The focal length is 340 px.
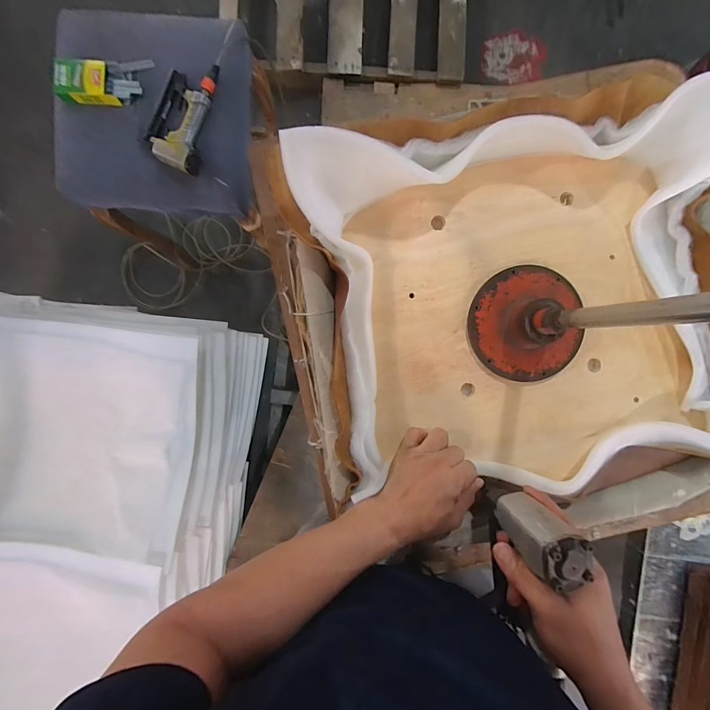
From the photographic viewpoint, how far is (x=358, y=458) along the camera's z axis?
0.416 metres

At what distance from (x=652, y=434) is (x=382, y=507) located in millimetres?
357

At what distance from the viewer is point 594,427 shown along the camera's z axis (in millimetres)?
455

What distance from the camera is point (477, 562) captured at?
19.76 inches

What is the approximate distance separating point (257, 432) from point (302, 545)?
1156mm

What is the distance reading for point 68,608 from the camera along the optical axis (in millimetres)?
825

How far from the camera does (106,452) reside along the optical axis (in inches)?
34.44

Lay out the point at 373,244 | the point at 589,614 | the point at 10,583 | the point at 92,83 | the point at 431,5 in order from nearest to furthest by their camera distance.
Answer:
the point at 589,614
the point at 373,244
the point at 92,83
the point at 10,583
the point at 431,5

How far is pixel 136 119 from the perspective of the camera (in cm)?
78.9

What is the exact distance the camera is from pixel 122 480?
2.818 feet

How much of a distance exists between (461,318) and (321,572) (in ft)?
1.085

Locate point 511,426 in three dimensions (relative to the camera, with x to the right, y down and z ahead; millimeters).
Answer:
(205, 94, 452)

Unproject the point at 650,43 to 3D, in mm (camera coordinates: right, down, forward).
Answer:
(1303, -1374, 1520)

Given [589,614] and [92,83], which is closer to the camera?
[589,614]

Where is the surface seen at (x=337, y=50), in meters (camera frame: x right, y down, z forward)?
(-0.069, -1.192, 1.350)

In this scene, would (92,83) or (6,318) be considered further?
(6,318)

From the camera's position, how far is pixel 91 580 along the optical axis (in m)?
0.825

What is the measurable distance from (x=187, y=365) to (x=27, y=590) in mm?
647

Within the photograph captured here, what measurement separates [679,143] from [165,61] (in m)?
0.992

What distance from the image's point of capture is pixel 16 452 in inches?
36.86

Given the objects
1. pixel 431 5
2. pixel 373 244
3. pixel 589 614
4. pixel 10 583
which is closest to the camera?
pixel 589 614

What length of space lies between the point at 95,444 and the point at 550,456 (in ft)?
3.359

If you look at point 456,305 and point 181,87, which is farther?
point 181,87
